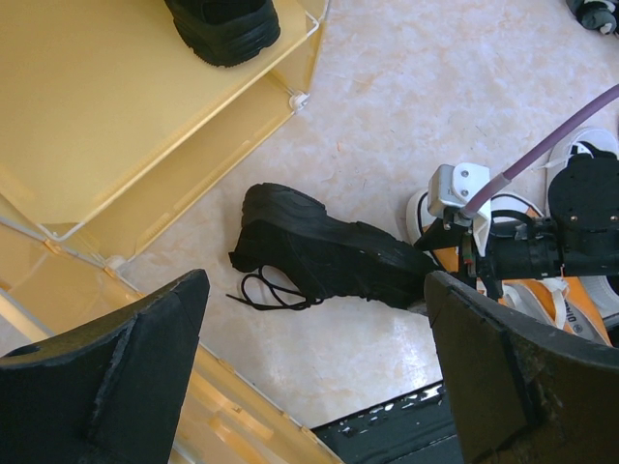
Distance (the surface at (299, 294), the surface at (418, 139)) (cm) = 30.3
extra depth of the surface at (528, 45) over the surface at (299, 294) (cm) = 18.4
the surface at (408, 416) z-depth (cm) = 47.4
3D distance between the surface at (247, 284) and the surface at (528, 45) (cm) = 65.1
